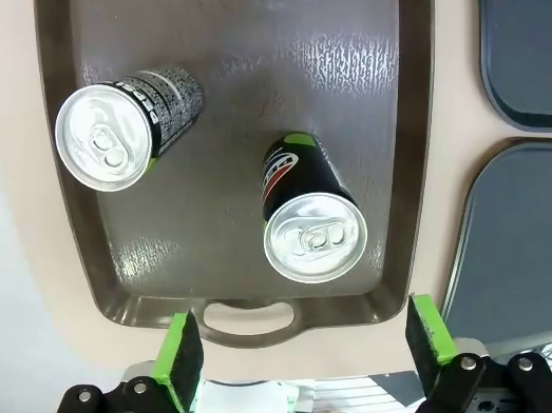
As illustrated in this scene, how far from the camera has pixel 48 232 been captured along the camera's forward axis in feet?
1.065

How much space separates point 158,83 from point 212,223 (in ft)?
0.488

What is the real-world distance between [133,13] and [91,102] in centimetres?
12.8

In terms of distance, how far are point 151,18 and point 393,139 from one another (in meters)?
0.204

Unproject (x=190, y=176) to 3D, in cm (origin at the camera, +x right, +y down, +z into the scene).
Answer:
(-6.8, -2.4, 29.9)

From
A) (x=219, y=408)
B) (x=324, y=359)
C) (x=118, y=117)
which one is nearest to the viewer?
(x=118, y=117)

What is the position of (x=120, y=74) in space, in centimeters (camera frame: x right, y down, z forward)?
(-11.8, -10.0, 26.2)

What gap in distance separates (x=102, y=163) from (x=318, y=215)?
10.6cm

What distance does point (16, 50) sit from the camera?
0.818ft

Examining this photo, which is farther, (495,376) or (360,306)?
(360,306)

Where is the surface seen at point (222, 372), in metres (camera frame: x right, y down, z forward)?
(-0.060, 0.188, 0.402)

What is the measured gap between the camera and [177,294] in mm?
351

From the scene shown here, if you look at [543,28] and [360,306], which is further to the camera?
[360,306]

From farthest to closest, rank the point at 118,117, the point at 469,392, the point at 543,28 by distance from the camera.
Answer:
the point at 543,28
the point at 118,117
the point at 469,392

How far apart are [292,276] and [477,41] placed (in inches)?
9.04

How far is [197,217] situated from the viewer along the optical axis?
31.6cm

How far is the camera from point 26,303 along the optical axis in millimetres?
370

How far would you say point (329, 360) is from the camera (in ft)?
1.292

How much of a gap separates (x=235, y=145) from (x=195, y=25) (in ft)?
0.313

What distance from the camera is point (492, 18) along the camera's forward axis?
0.241 meters

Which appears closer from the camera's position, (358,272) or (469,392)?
(469,392)

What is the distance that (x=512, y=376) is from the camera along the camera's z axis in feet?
0.281

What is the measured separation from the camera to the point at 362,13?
244mm
